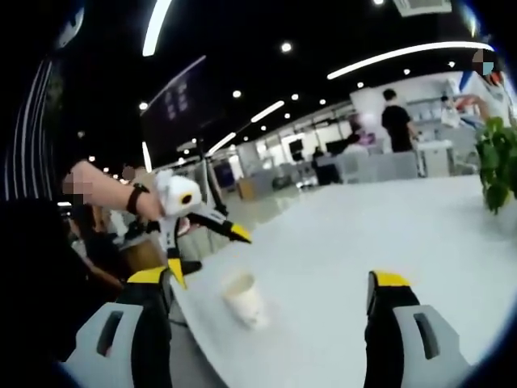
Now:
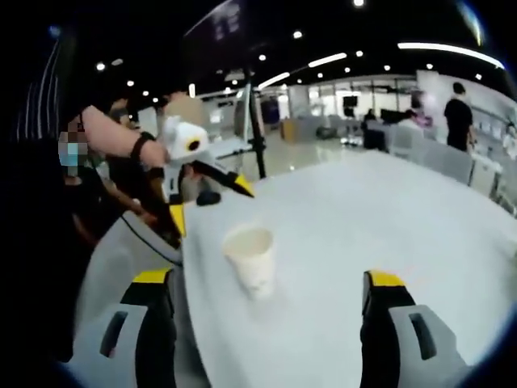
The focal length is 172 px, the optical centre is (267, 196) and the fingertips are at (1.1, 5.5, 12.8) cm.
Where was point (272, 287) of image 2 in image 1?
[266, 318]
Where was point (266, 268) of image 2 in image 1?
[254, 300]
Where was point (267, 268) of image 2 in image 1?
[256, 300]
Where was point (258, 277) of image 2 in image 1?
[252, 310]
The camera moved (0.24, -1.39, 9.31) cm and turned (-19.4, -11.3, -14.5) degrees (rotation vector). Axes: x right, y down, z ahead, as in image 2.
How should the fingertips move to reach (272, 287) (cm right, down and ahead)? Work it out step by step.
Same point in image 1: (266, 318)
Lens distortion: too large to triangulate
Depth ≈ 24.4 cm
Right of the camera ≈ 0.8 cm
Down from the camera ≈ 14.2 cm
From the fingertips = (right, down, depth) - fingertips = (0.8, 14.2, 24.4) - (1.1, 5.5, 12.8) = (-0.3, 8.7, 11.6) cm
Is that point where the fingertips would close? no
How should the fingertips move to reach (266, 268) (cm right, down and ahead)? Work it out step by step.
Same point in image 1: (254, 300)
Lens distortion: too large to triangulate
Depth ≈ 21.0 cm
Right of the camera ≈ -0.2 cm
Down from the camera ≈ 9.3 cm
From the fingertips = (right, down, depth) - fingertips = (-0.2, 9.3, 21.0) - (1.1, 5.5, 12.8) = (-1.3, 3.8, 8.2) cm
Is that point where the fingertips would close? no
